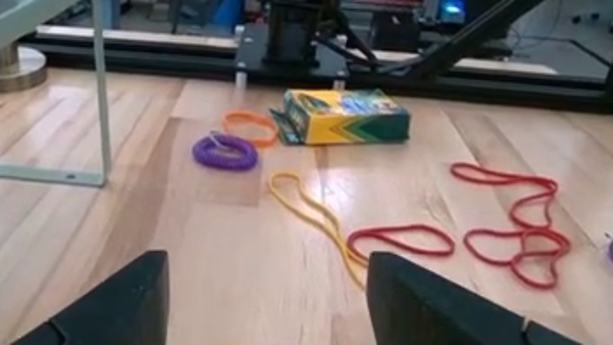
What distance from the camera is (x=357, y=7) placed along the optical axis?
3689 millimetres

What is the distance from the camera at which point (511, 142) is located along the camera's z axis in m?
0.56

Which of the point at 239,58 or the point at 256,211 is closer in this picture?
the point at 256,211

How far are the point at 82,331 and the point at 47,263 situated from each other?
27.6 centimetres

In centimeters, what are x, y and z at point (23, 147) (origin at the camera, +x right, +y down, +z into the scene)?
(-23.2, -2.1, 43.6)

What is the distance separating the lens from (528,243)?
1.323ft

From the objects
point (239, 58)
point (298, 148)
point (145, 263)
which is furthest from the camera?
point (239, 58)

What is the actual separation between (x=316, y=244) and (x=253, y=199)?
67 mm

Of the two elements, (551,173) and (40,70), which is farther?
(40,70)

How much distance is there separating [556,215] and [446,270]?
0.13 meters

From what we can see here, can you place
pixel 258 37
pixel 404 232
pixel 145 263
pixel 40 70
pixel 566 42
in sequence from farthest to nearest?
pixel 566 42 → pixel 258 37 → pixel 40 70 → pixel 404 232 → pixel 145 263

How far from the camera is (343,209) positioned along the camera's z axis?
41.1cm

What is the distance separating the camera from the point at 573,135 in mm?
595

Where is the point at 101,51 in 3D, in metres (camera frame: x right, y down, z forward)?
(-0.134, -0.080, 0.356)

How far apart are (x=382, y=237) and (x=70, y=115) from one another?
0.31 meters

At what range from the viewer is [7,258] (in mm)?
311

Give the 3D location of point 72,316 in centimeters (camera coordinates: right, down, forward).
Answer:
(-3.2, 2.0, 7.4)

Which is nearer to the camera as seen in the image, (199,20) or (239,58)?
(239,58)

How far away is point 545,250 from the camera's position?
1.302 ft

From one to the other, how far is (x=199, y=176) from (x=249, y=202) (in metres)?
0.05

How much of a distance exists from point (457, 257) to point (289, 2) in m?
0.34

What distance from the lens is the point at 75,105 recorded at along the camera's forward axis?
526 millimetres

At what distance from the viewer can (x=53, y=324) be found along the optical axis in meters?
0.07
